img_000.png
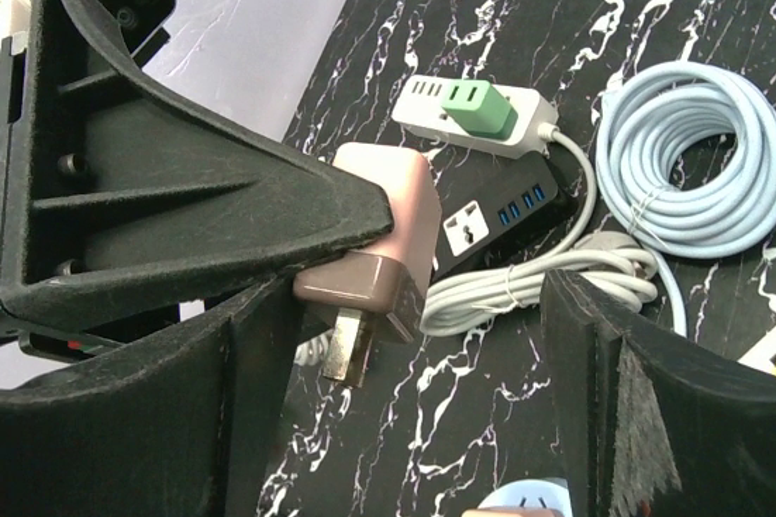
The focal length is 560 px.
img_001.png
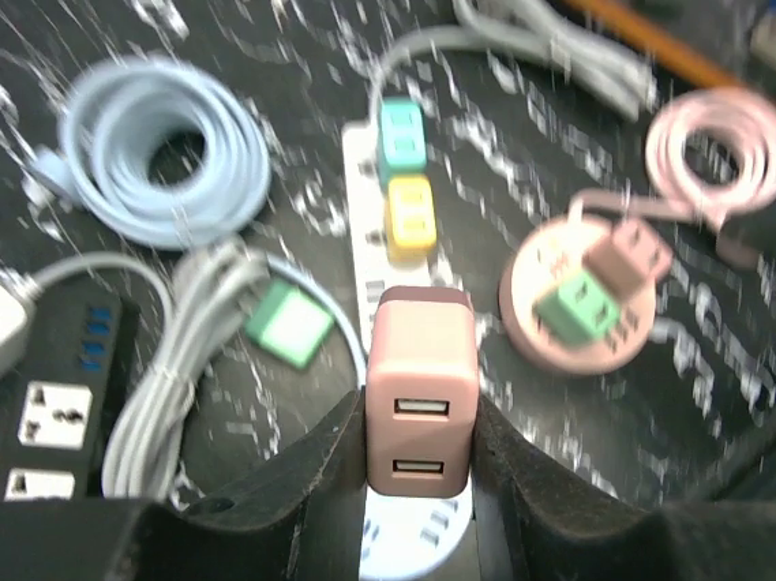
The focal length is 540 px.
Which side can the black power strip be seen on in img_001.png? Left
